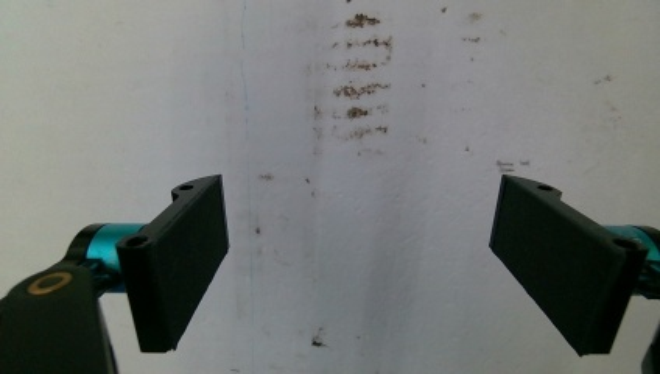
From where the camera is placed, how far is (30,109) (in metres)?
0.202

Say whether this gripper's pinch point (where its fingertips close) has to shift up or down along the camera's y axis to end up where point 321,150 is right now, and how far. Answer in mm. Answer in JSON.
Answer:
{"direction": "up", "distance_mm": 27}

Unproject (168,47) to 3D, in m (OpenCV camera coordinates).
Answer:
(-0.089, -0.077, 0.185)

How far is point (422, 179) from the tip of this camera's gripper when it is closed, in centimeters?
7.7

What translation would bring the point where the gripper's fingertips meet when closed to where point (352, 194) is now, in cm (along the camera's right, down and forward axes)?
(0.3, -0.4, 7.2)

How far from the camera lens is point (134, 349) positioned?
22.2 centimetres

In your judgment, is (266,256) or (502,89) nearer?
(502,89)

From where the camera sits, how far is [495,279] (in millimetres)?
183

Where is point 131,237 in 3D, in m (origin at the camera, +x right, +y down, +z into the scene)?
(-0.042, 0.011, 0.071)

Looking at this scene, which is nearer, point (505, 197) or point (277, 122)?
point (505, 197)

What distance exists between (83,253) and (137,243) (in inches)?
0.68

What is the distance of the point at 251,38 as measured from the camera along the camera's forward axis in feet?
0.584

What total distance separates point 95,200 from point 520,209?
22.8cm

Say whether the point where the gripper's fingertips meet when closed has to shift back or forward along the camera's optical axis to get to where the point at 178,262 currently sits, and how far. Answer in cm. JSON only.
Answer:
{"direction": "back", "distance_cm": 3.8}

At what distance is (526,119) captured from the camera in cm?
16.8

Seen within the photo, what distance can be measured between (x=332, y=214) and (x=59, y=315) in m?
0.142

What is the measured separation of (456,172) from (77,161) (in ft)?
0.728

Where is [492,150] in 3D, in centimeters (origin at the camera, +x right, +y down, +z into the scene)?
(8.3, -1.9, 17.2)

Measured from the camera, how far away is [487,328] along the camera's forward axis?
18.8cm

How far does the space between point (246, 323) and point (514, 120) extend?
189 millimetres

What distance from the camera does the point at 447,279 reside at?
0.186 meters

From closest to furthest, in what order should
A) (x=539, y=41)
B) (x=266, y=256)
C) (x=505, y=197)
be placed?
(x=505, y=197)
(x=539, y=41)
(x=266, y=256)

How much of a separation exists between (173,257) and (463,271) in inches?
6.19

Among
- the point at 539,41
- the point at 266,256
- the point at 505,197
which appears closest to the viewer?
the point at 505,197

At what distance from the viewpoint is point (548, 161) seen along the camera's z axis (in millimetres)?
170

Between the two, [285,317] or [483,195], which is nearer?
[483,195]

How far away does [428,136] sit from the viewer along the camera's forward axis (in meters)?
0.175
